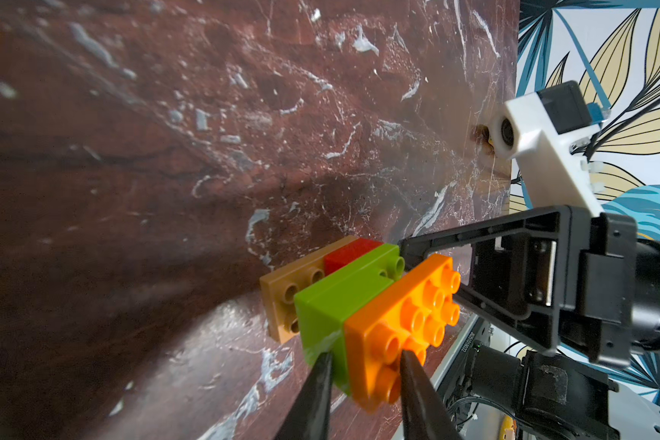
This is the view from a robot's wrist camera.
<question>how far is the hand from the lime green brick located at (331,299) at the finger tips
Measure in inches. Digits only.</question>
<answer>1</answer>
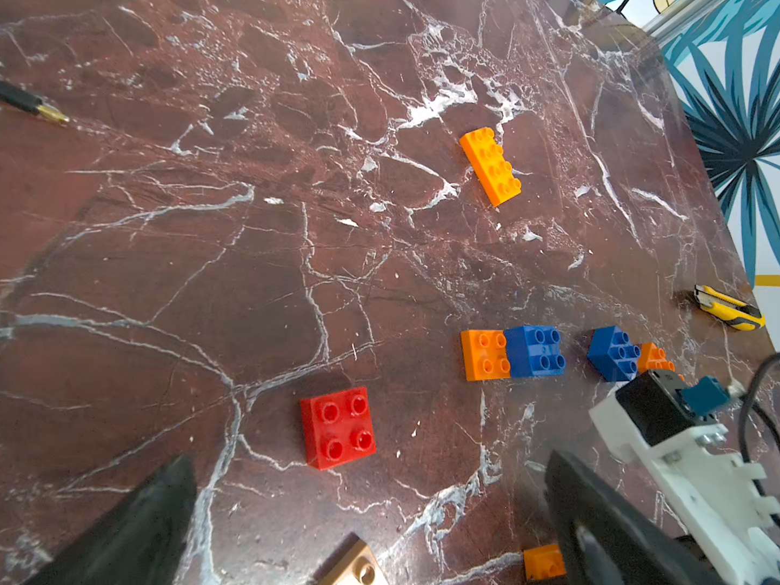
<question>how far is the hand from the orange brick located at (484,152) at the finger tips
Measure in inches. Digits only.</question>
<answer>11</answer>
